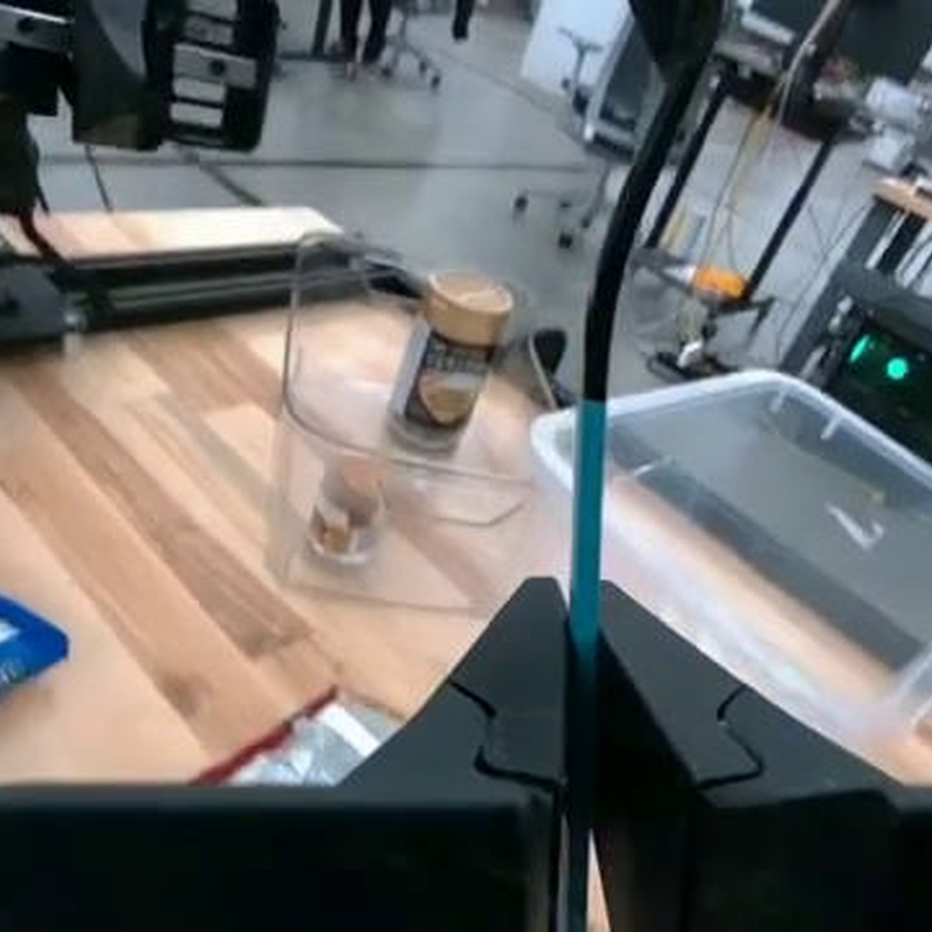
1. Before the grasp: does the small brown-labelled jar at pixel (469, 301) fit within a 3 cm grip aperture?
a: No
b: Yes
a
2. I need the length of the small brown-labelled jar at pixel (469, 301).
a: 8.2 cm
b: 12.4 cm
b
